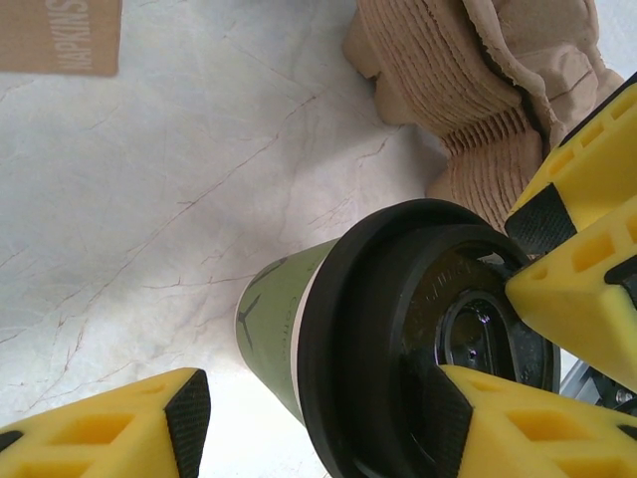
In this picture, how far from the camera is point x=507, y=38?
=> The camera is 22.5 cm from point x=507, y=38.
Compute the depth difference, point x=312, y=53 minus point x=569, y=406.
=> by 16.3 cm
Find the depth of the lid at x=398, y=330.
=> 8.6 cm.
